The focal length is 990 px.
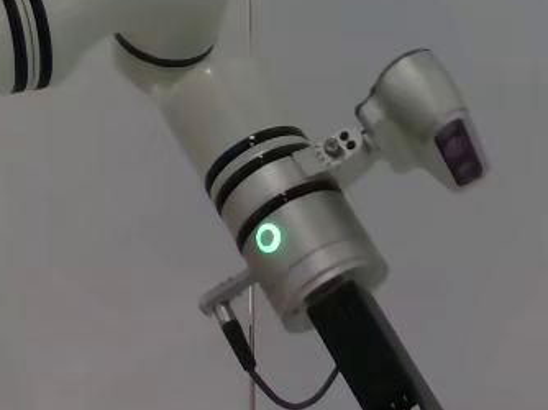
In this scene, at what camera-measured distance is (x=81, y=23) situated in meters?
0.464

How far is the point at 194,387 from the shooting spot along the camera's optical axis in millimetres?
789

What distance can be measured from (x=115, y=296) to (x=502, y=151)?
1.059ft

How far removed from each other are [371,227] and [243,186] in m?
0.303

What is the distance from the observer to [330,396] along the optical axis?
79.7 cm

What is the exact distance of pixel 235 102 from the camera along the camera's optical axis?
50.9 cm

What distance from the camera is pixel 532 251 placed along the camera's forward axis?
79.4 centimetres

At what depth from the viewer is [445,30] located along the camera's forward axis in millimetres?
771

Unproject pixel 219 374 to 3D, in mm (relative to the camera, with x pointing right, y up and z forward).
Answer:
(-42, -131, 789)

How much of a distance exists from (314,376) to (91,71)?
0.293m

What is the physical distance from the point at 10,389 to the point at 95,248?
12.2cm

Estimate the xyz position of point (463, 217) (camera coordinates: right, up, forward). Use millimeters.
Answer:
(151, -10, 788)

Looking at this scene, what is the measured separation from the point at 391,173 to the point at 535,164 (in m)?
0.119

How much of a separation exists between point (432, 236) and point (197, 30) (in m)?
0.354

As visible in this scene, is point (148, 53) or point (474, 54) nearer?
point (148, 53)

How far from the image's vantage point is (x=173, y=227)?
2.543 ft

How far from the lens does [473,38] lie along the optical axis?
0.773 metres

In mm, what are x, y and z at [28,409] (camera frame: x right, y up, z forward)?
(-183, -152, 782)

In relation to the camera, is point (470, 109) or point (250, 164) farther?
point (470, 109)

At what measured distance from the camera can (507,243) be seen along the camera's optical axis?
2.599 feet
